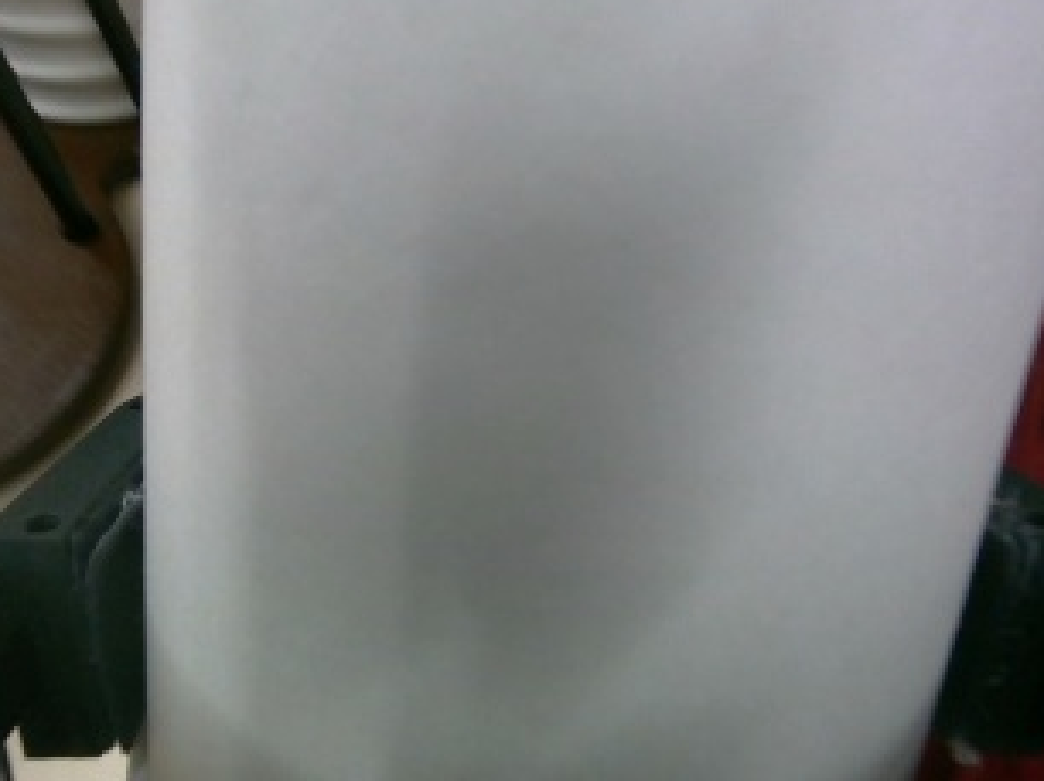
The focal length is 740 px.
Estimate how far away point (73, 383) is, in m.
0.165
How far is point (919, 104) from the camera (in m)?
0.042
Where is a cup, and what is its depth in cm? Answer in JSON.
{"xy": [626, 356], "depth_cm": 4.5}
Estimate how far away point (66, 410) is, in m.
0.164
